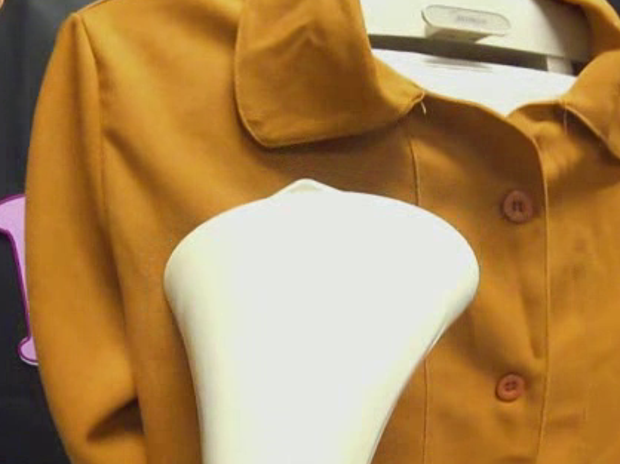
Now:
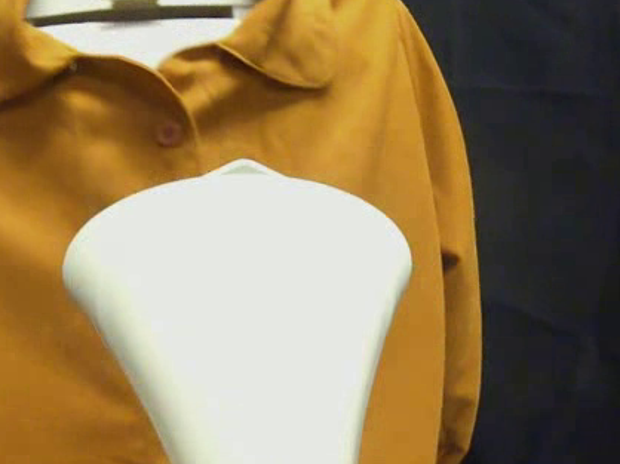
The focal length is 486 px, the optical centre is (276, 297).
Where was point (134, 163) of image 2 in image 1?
[475, 236]
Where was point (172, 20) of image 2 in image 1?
[494, 64]
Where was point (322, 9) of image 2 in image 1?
out of view
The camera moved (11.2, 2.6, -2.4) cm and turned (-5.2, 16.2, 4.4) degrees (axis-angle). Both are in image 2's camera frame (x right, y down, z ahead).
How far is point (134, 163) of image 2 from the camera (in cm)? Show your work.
In image 1: (475, 236)
Lens distortion: too large to triangulate
Estimated depth ≈ 25.7 cm
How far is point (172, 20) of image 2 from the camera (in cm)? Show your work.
In image 1: (494, 64)
Lens distortion: too large to triangulate
Estimated depth ≈ 25.7 cm
